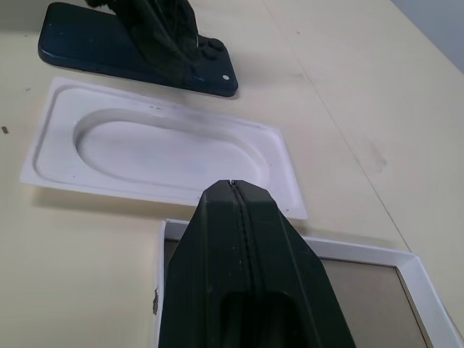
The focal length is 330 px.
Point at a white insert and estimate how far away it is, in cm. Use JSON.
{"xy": [104, 140], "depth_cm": 21.6}
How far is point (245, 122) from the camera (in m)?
0.269
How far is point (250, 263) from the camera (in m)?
0.062
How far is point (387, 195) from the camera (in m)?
0.285
